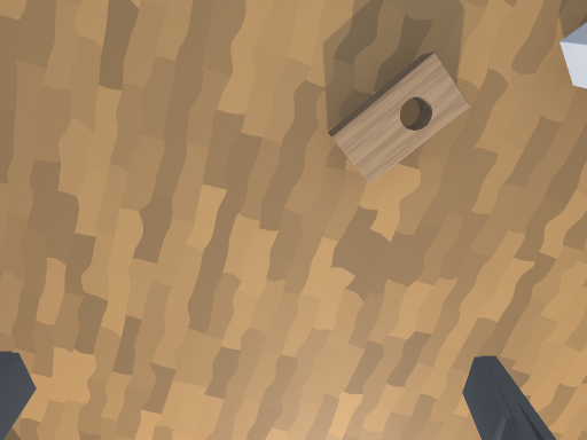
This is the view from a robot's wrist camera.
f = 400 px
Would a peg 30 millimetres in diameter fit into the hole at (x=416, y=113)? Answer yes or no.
no
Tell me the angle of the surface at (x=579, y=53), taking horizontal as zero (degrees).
roughly 90°
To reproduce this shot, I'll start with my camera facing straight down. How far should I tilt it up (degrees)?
roughly 18°
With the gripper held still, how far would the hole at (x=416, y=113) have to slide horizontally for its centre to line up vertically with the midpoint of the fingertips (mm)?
roughly 97 millimetres
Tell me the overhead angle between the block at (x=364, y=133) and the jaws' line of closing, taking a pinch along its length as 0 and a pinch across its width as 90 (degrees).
roughly 40°
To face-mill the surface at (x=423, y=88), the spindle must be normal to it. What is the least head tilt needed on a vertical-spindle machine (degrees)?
roughly 0°
